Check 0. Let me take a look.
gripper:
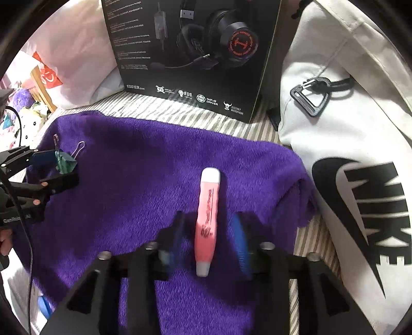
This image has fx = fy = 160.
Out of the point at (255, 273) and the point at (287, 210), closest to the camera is the point at (255, 273).
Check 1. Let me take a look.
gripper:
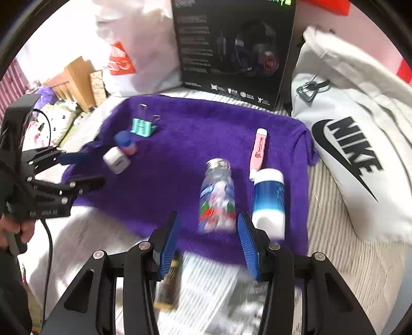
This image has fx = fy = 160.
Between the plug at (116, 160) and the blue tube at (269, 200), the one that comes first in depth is the blue tube.
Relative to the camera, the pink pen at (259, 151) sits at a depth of twenty-one centimetres.
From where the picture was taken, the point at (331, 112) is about sixteen centimetres away.
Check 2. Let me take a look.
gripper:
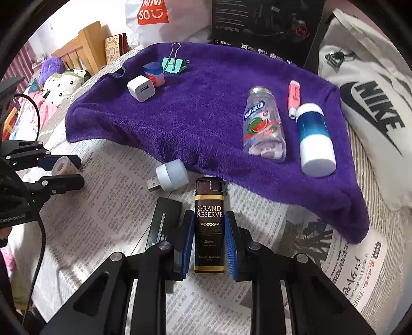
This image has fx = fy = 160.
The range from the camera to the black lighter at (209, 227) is eleven centimetres.
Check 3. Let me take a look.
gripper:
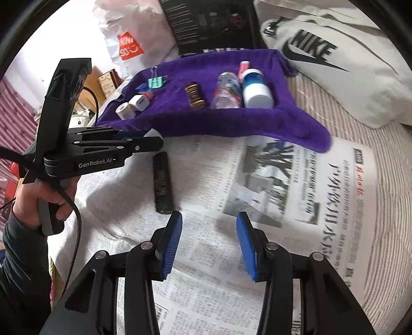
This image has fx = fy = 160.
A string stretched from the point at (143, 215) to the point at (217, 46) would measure forty-one centimetres.
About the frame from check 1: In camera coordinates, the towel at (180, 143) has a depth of twenty-four centimetres.
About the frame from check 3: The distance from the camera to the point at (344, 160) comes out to thirteen centimetres.
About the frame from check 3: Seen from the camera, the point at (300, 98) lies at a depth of twenty centimetres.
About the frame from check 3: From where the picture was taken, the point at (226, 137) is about nineteen centimetres away.
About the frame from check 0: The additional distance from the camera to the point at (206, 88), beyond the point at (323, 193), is five centimetres.
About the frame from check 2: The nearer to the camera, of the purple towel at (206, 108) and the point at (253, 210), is the point at (253, 210).
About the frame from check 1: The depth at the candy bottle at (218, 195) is sixteen centimetres.
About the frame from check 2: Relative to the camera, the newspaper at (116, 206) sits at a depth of thirteen centimetres.
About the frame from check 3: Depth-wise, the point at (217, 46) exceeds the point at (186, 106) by seven centimetres.
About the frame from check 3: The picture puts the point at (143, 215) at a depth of seventeen centimetres.
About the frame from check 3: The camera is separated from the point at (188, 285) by twelve centimetres.
